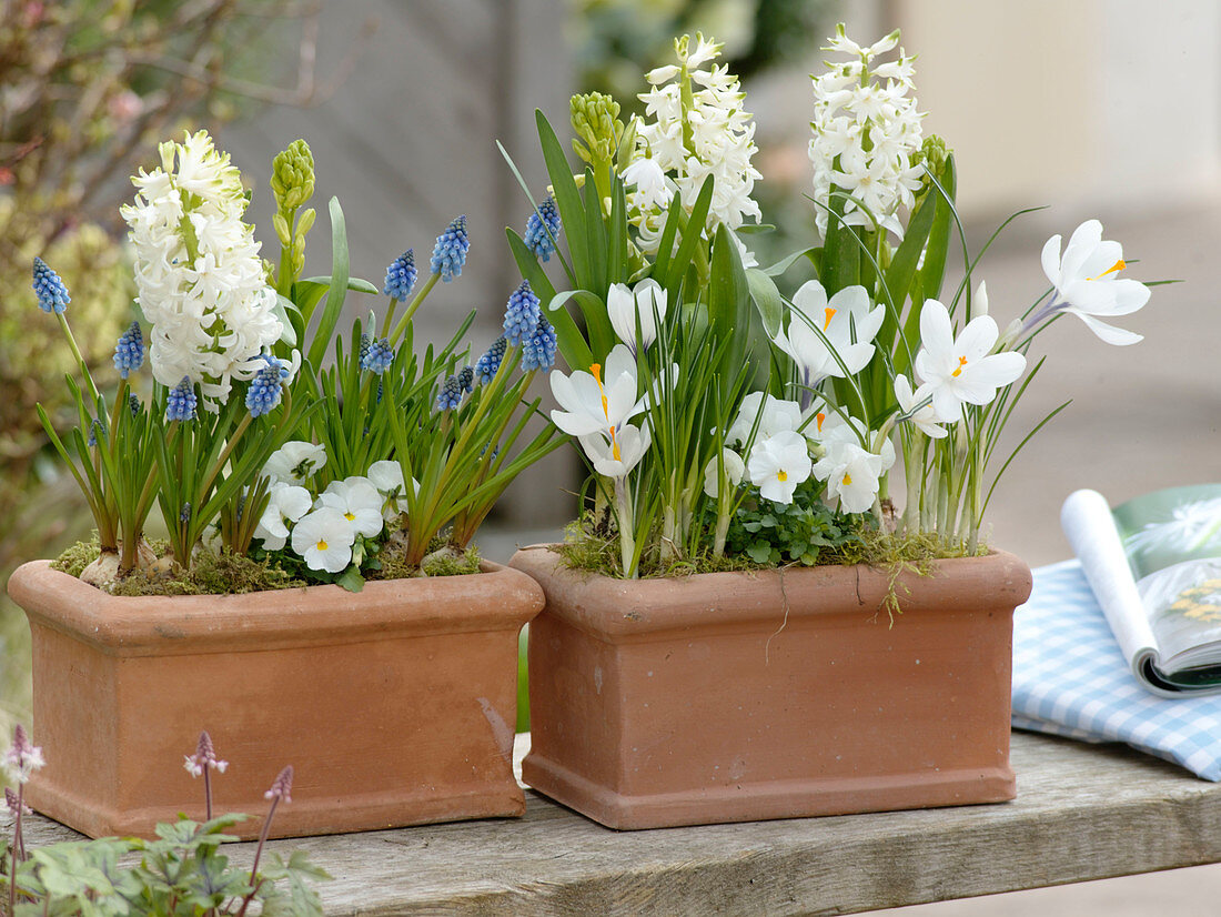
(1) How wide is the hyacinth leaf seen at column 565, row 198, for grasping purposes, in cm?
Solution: 2.3 cm
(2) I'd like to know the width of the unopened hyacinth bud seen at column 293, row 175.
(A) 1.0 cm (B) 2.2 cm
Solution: (B) 2.2 cm
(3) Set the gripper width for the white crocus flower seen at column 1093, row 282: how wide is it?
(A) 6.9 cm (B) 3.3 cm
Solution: (A) 6.9 cm
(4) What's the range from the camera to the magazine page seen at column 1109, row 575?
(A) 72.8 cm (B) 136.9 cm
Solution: (B) 136.9 cm
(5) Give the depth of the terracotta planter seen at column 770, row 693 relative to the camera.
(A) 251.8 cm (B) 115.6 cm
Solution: (B) 115.6 cm
